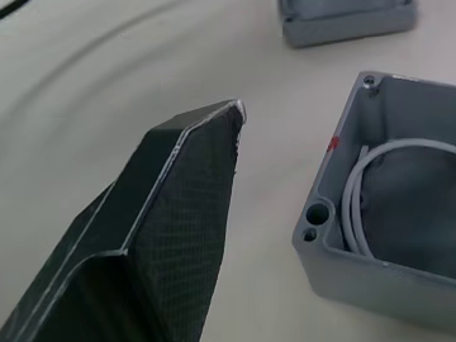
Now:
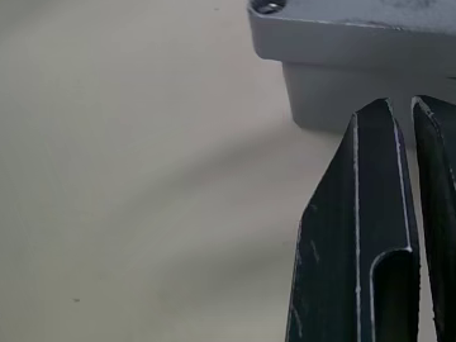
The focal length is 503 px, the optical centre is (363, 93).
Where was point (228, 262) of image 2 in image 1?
out of view
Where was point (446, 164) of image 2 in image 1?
on the gripper
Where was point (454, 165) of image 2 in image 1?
on the gripper
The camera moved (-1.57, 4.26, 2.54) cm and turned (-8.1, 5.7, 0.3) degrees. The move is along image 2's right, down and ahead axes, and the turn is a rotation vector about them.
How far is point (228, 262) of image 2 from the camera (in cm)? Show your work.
Match in image 1: out of view, so can't triangulate
Estimated depth ≈ 12.9 cm
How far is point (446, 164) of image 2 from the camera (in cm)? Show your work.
Match in image 1: it moves with the camera, so can't triangulate
Estimated depth ≈ 8.1 cm
